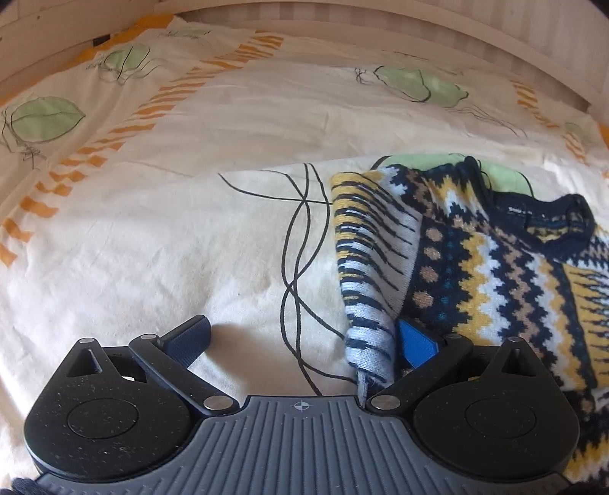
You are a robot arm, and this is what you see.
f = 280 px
Estimate how far from the lens the spot at pixel <227, 249> is.
A. 277mm B. 99mm C. 165mm
C
Measure how much further back the spot at pixel <316, 156> is relative to the spot at pixel <469, 372>.
A. 1570mm B. 760mm C. 367mm D. 178mm
D
From this vantage point, how far off is the spot at pixel <98, 240>?
A. 163mm B. 237mm
A
Along the viewing direction, how far away is the spot at pixel <521, 201>?
A. 447mm B. 215mm
B
How distant is the spot at pixel <220, 224> from the spot at pixel <316, 156>?
A. 127mm B. 369mm C. 216mm
A
distance from camera to the spot at pixel <220, 224>?
A. 178mm B. 287mm
A
